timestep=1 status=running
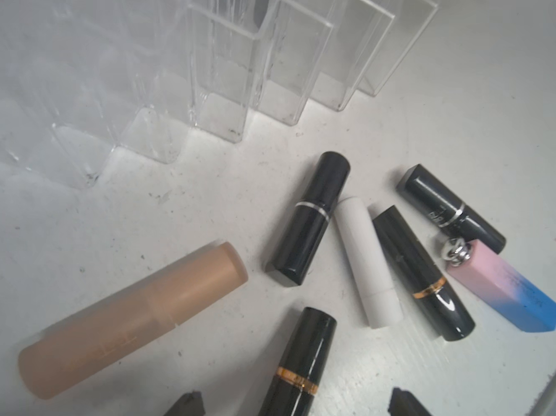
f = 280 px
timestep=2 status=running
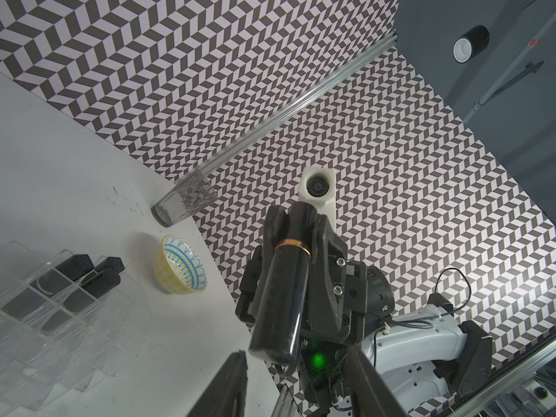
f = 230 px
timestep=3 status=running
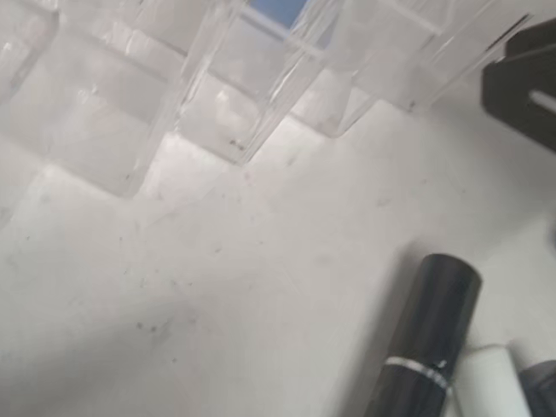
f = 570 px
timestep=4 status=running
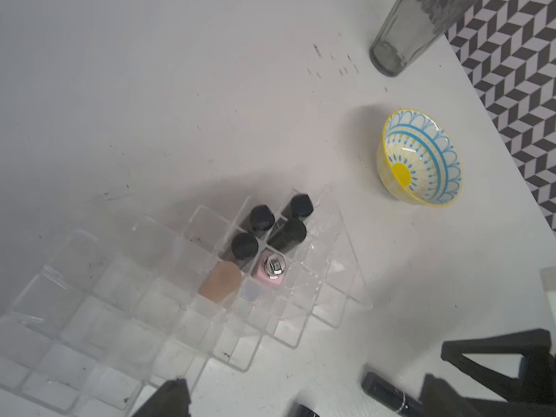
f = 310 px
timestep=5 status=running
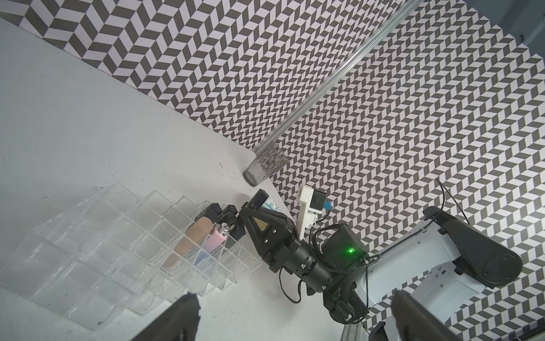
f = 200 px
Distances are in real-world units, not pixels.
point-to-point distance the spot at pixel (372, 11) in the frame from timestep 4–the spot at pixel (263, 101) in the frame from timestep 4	310 mm.
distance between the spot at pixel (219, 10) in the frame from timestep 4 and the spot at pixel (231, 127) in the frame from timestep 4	170 mm.
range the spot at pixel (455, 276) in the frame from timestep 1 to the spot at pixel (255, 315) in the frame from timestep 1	133 mm.
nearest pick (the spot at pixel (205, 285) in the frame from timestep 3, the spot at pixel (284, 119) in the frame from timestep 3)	The spot at pixel (205, 285) in the frame from timestep 3.
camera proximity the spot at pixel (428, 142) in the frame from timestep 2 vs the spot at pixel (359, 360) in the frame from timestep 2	The spot at pixel (359, 360) in the frame from timestep 2.
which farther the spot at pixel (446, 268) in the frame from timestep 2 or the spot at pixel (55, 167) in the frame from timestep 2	The spot at pixel (446, 268) in the frame from timestep 2.
